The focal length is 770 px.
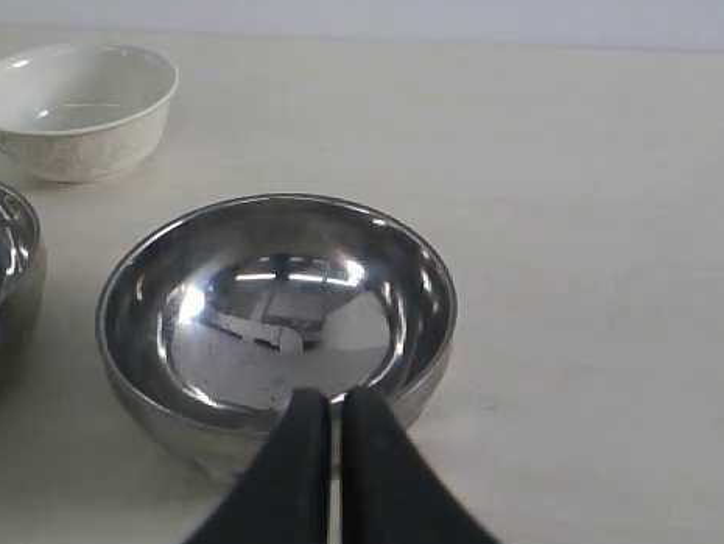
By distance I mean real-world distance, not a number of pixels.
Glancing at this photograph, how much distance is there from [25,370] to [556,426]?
238 mm

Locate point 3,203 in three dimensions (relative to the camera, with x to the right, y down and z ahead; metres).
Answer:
(-0.161, -0.031, 0.342)

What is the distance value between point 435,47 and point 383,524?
612mm

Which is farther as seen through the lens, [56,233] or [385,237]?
[56,233]

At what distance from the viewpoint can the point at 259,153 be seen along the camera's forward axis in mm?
506

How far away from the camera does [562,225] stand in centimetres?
45.2

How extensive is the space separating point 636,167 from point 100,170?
33.9cm

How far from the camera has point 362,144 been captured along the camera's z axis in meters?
0.521

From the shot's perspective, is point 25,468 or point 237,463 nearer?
point 237,463

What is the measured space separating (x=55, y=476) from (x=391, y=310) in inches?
5.95

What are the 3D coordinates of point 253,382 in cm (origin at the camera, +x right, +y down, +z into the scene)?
(-4.7, 4.8, 33.3)

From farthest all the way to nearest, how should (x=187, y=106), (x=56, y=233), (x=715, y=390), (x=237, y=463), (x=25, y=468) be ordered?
(x=187, y=106)
(x=56, y=233)
(x=715, y=390)
(x=25, y=468)
(x=237, y=463)

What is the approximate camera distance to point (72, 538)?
0.946 feet

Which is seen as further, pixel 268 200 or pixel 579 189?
pixel 579 189

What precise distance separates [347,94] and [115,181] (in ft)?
0.636

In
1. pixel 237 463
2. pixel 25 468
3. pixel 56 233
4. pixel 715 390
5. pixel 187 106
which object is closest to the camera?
pixel 237 463

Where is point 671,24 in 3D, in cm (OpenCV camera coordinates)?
(24.9, -20.0, 62.1)

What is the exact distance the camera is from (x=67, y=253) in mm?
418

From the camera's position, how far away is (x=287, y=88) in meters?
0.584

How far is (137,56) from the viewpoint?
0.500m

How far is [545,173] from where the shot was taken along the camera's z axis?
49.6 cm

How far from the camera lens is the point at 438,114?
55.5 cm

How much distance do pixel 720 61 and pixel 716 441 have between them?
412 millimetres
